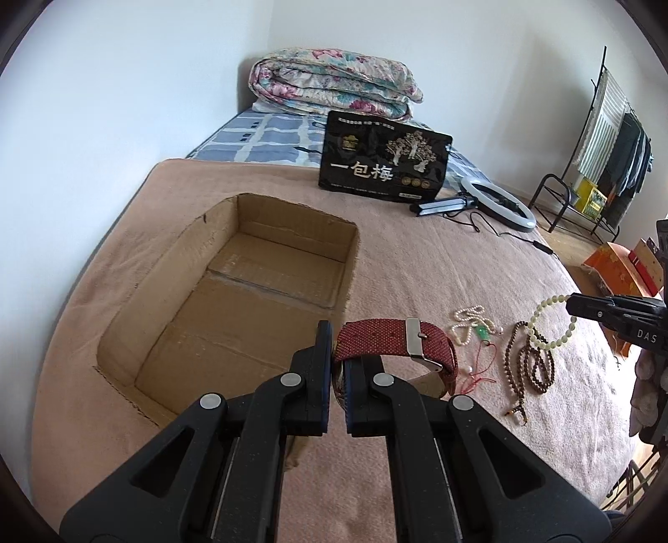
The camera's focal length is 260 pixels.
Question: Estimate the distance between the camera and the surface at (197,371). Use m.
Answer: 0.192

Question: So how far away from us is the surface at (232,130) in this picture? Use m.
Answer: 0.724

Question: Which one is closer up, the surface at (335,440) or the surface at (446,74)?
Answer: surface at (335,440)

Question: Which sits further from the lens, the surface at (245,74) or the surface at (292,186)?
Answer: surface at (245,74)

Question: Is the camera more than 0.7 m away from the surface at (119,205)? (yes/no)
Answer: no

